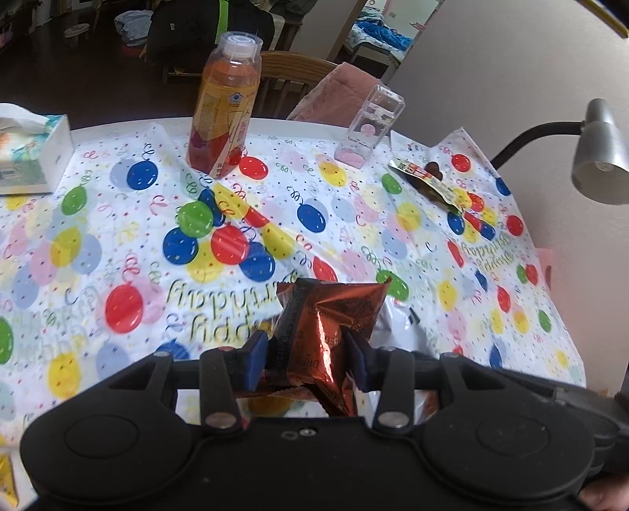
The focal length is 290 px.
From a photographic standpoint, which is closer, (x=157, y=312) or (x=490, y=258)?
(x=157, y=312)

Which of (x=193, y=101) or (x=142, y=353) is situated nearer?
(x=142, y=353)

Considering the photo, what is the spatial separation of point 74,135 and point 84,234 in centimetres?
19.0

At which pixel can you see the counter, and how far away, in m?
(275, 125), 0.445 m

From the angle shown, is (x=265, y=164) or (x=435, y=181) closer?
(x=265, y=164)

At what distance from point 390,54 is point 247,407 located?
11.028 ft

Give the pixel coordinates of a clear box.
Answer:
(370, 125)

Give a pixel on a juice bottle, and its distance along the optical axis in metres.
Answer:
[224,106], 0.261 metres

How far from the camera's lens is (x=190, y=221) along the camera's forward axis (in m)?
0.310

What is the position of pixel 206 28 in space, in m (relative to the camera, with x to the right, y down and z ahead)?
(-0.538, -1.253, 1.078)

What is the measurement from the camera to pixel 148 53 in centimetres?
107.8

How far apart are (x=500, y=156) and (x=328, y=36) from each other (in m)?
1.696

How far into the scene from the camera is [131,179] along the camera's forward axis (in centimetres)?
30.4

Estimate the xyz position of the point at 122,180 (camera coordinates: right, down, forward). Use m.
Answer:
(-0.231, -0.108, 0.299)

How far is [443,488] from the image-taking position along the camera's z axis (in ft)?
0.127

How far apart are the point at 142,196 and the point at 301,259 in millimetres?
205

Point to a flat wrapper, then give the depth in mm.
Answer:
[429, 181], 485 mm

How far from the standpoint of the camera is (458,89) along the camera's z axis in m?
0.689

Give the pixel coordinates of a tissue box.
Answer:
(35, 149)

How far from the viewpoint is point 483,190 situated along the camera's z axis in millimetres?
524

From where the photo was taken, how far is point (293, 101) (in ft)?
2.370

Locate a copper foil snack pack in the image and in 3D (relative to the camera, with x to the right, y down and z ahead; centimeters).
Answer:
(330,326), at (1.1, 2.9, 13.9)

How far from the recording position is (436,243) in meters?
0.422
